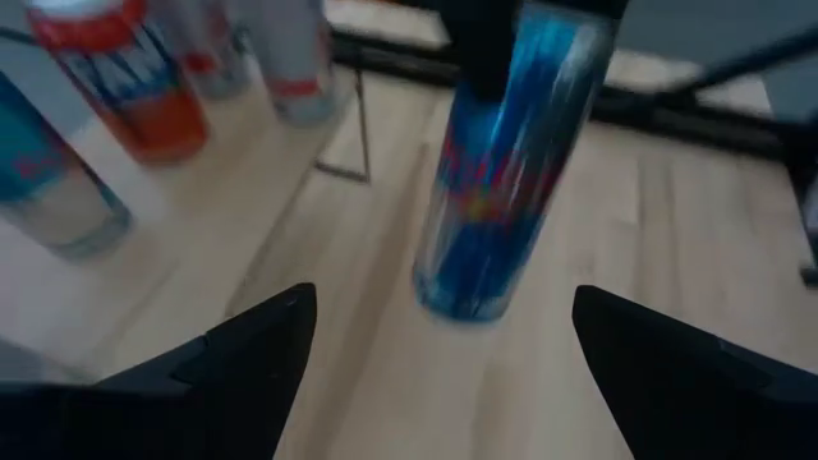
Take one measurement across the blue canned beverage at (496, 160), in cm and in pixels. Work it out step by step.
True span: about 4.7 cm
Edges: (445, 140), (554, 184)
Span in the image = sqrt((554 - 445)^2 + (184 - 140)^2) = 118 px
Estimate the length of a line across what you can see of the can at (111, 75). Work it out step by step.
True span: about 5.9 cm
Edges: (80, 92), (165, 48)
Span in the image = sqrt((165 - 80)^2 + (92 - 48)^2) = 96 px
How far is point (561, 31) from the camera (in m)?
0.14
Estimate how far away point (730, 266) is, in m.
0.46
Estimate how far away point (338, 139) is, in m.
0.55
